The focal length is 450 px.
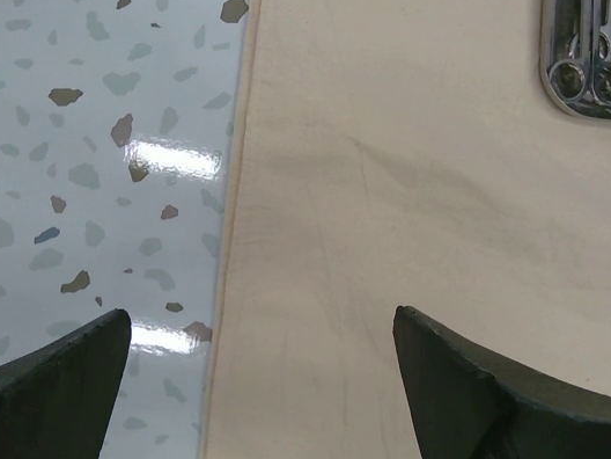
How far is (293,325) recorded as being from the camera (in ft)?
0.916

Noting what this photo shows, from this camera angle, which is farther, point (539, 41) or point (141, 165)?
point (539, 41)

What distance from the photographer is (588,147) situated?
302 millimetres

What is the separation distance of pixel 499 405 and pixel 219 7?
0.276 meters

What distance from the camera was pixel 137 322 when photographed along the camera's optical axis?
0.271 m

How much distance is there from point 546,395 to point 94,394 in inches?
4.14

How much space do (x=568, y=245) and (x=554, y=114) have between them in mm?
86

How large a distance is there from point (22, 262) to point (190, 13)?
18.3 cm

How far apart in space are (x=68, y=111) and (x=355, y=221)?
0.188 metres

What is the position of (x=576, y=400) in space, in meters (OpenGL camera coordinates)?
(0.045, -0.028, -0.075)

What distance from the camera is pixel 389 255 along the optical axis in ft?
0.940

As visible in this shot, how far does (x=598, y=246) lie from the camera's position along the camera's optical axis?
301 mm

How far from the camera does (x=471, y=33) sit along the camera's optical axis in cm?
29.4

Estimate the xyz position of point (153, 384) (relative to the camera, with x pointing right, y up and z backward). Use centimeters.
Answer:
(-9.4, -9.5, -27.1)

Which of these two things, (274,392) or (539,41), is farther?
(539,41)

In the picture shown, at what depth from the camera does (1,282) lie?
0.262 m

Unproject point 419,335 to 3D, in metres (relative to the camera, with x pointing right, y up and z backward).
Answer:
(0.031, -0.029, -0.124)

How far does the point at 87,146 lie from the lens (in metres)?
0.269

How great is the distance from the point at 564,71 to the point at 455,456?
0.280 metres

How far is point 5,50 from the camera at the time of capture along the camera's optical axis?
0.264 metres

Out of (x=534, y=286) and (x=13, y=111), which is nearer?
(x=13, y=111)
